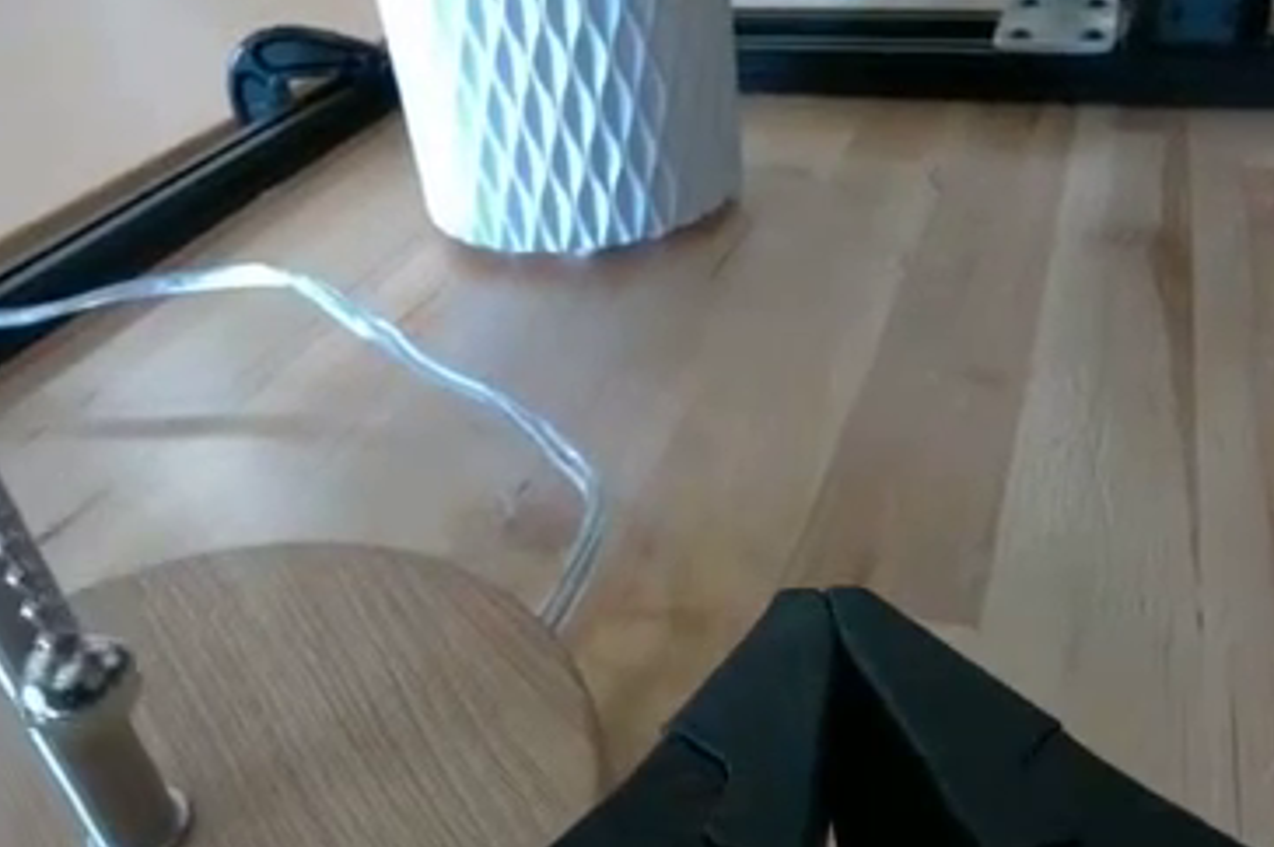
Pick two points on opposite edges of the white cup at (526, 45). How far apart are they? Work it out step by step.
True size ~ 10.8 cm
Endpoints: (395, 60), (729, 23)
Size in pixels = sqrt((729 - 395)**2 + (60 - 23)**2) = 336 px
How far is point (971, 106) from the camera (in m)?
0.483
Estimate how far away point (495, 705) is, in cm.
16.9
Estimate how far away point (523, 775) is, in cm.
15.8
